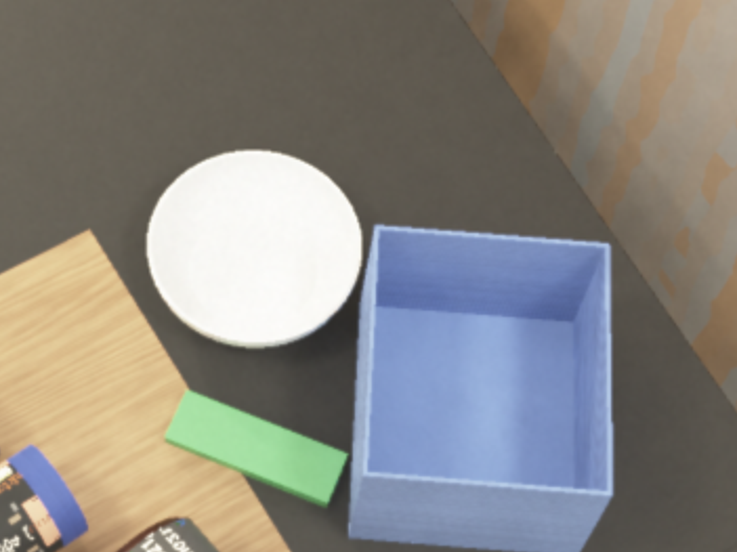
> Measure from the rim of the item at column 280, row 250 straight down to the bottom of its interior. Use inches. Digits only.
1.2
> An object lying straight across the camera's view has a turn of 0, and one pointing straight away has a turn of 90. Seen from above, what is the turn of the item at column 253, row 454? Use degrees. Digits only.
21
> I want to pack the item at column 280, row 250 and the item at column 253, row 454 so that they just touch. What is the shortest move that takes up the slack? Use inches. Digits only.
1.2
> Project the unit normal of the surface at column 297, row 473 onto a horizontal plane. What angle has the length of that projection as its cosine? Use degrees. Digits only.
90
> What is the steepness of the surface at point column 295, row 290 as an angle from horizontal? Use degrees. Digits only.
0
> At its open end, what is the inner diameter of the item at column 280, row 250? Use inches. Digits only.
4.3
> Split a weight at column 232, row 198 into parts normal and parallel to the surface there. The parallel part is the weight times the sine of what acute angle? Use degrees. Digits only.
41
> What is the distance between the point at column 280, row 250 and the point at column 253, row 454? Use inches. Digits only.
4.7
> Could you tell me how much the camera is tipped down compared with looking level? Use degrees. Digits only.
64
